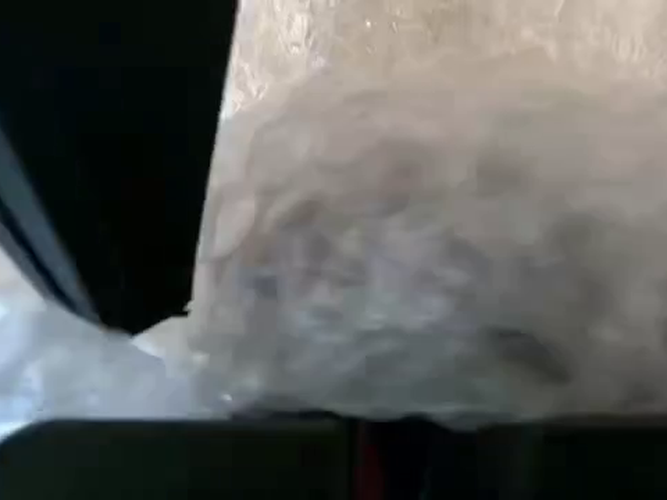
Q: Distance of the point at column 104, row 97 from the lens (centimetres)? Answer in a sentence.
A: Looking through the camera, the point at column 104, row 97 is about 3.1 cm away.
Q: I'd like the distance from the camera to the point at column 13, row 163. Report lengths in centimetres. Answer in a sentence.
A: The point at column 13, row 163 has a depth from the camera of 3.1 cm.
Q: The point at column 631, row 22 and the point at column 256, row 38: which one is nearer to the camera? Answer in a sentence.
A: Out of the point at column 631, row 22 and the point at column 256, row 38, closest to the camera is the point at column 631, row 22.
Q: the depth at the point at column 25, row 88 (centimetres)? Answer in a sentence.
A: Measured from the camera, the point at column 25, row 88 is 2.7 cm away.
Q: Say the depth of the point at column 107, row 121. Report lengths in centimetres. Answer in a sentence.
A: The picture puts the point at column 107, row 121 at a depth of 3.2 cm.
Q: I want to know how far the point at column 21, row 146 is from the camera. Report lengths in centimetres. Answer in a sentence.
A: The picture puts the point at column 21, row 146 at a depth of 2.9 cm.
